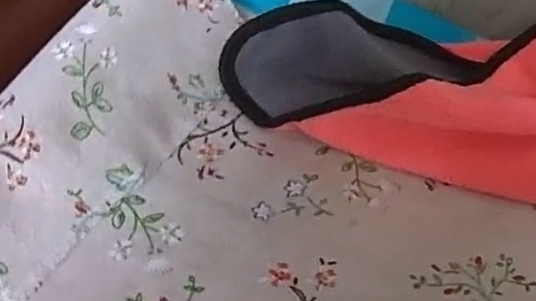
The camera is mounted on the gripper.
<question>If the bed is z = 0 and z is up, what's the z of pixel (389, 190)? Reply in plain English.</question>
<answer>Its height is 0.0 centimeters.</answer>
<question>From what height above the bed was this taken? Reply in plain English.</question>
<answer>The camera is at 22.8 centimeters.</answer>
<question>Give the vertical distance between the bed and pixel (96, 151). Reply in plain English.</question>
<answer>It's 1.7 centimeters up.</answer>
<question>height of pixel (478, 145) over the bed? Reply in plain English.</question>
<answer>It's 2.1 centimeters up.</answer>
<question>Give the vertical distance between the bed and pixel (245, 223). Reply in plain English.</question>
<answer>Its height is 0.0 centimeters.</answer>
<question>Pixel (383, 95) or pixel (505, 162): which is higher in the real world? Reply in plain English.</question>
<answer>Pixel (383, 95) is higher.</answer>
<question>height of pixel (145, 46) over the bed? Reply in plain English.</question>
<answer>Its height is 2.4 centimeters.</answer>
